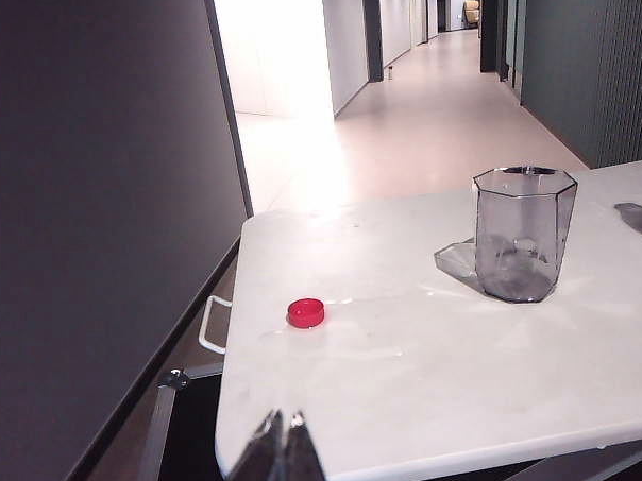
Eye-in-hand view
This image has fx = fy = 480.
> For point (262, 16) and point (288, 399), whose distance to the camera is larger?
Point (262, 16).
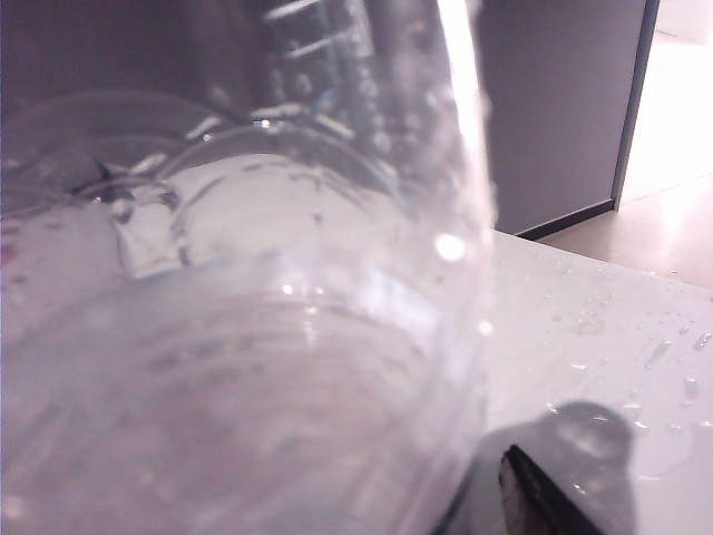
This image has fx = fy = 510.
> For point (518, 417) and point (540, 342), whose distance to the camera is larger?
Point (540, 342).
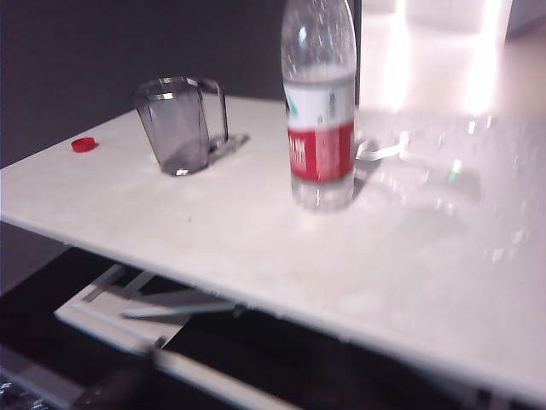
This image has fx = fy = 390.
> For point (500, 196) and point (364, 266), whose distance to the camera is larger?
Point (500, 196).
